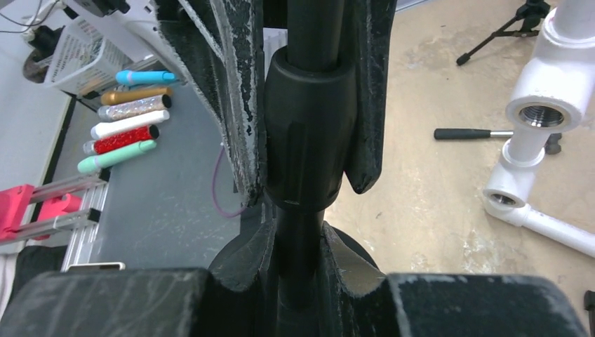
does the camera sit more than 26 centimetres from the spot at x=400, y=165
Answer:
yes
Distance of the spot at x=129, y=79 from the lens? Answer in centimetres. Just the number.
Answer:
89.0
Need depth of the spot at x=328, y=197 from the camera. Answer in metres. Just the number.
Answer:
0.095
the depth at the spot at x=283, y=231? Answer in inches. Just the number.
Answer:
4.2
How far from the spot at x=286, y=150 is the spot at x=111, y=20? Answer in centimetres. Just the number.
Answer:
109.5
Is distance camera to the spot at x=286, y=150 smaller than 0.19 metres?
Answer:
yes
